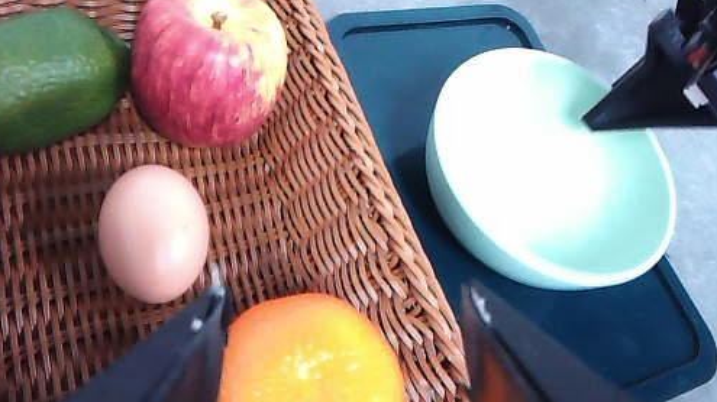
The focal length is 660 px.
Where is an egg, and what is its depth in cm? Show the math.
Position in the image: (154, 233)
Opposite edges: (153, 165), (153, 302)
Apparent size = 302 - 165 = 137 px
True size ≈ 5.8 cm
Depth = focal length · true size / apparent size = 660 · 5.8 / 137 = 27.9 cm
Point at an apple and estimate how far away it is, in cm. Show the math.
Position in the image: (210, 61)
Opposite edges: (130, 57), (286, 74)
Apparent size = √((286 - 130)² + (74 - 57)²) = 157 px
True size ≈ 6.9 cm
Depth = focal length · true size / apparent size = 660 · 6.9 / 157 = 29.0 cm
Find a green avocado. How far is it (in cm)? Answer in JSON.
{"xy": [23, 80], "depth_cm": 26.6}
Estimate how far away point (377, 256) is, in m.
0.289
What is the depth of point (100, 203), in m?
0.302
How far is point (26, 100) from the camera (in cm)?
26.8
